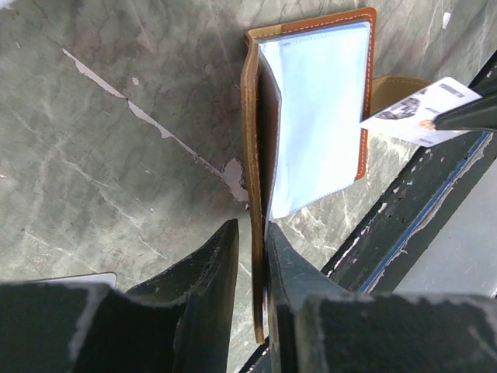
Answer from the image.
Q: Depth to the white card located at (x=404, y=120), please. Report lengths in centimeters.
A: 19.9 cm.
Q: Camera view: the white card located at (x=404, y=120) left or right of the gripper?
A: Right.
